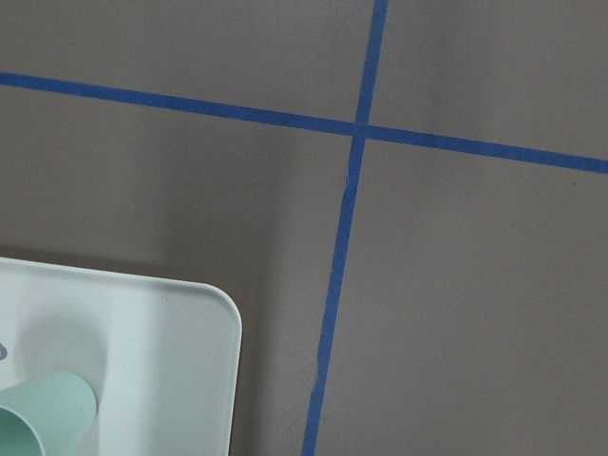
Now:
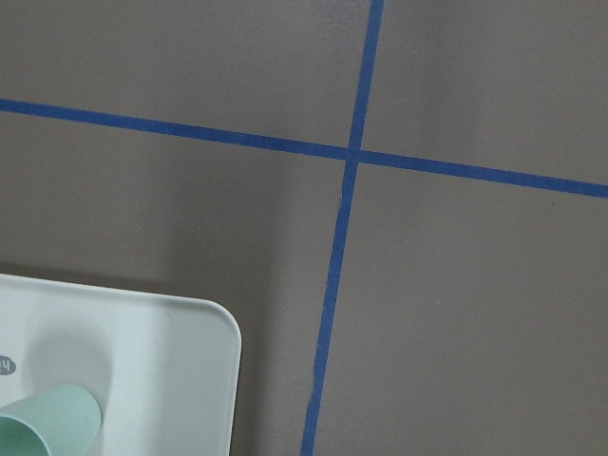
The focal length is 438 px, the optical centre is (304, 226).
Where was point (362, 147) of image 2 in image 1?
[370, 122]
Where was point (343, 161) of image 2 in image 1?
[349, 137]
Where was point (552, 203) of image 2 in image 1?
[571, 183]
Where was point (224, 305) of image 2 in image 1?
[224, 289]
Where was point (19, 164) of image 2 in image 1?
[6, 140]
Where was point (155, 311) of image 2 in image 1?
[151, 295]
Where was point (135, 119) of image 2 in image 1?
[128, 91]
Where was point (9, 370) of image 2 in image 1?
[1, 355]
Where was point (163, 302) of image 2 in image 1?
[160, 286]
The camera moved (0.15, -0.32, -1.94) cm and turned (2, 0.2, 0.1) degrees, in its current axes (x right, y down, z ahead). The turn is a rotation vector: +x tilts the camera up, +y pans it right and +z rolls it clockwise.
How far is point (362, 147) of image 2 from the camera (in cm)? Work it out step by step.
Match in image 1: (370, 122)
Lens distortion: small
Corrected for the turn = (370, 122) rotated by (-2, -0.2, -0.1) degrees = (368, 138)
Shift in y = 138 - 147 = -9 px, too small to triangulate
Depth ≈ 35.7 cm
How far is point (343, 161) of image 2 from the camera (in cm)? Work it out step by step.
Match in image 1: (349, 137)
Lens distortion: small
Corrected for the turn = (349, 137) rotated by (-2, -0.2, -0.1) degrees = (347, 153)
Shift in y = 153 - 161 = -8 px, too small to triangulate
Depth ≈ 35.8 cm
